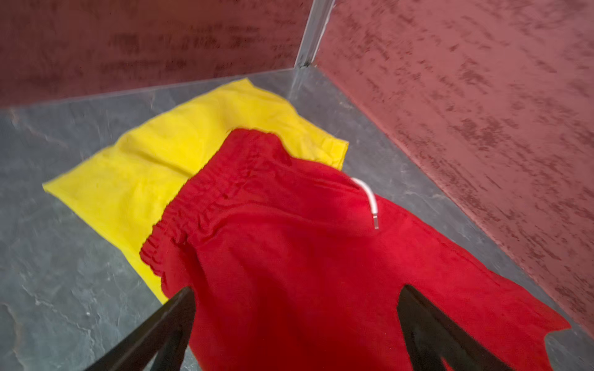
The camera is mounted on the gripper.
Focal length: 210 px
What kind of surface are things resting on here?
A grey, stone-like surface

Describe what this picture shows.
Two pieces of bright fabric lie partly overlapping on a flat surface beside reddish panels, with the dark tips of a gripper at the bottom edge.

How far is the point near (167,153) from the point near (372,200)?
0.265 m

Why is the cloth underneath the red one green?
The cloth underneath the red one is yellow, not green.

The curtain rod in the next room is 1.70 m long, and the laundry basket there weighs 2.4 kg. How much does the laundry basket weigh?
2.4 kg

